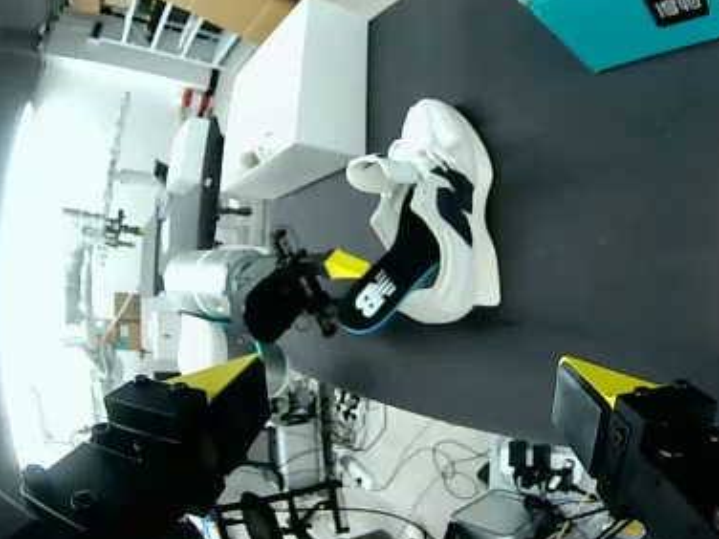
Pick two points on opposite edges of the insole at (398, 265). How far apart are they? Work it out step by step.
Actual span ≈ 13.2 cm
Edge pixels: (355, 333), (425, 226)
Span in the image = √((425 − 355)² + (333 − 226)²) = 128 px
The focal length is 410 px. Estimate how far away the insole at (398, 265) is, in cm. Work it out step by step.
Distance from the camera = focal length × actual span / span in the image = 410 × 13.2 / 128 = 42.3 cm
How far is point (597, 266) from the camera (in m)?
0.38
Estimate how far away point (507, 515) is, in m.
0.93
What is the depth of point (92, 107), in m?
3.65
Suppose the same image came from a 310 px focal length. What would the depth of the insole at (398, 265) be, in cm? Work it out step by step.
Distance from the camera = focal length × actual span / span in the image = 310 × 13.2 / 128 = 32.0 cm
